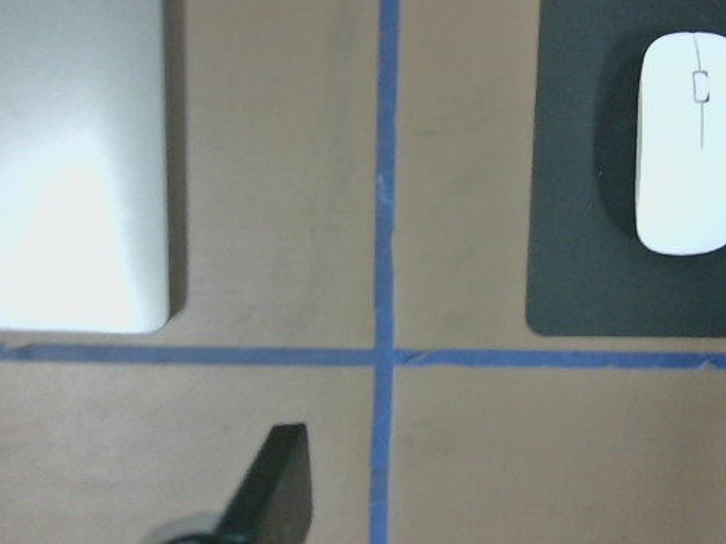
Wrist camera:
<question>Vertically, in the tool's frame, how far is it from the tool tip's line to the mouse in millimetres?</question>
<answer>59 millimetres up</answer>
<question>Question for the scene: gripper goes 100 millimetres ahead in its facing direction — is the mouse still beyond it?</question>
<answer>yes</answer>
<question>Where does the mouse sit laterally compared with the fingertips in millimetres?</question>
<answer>100 millimetres right</answer>
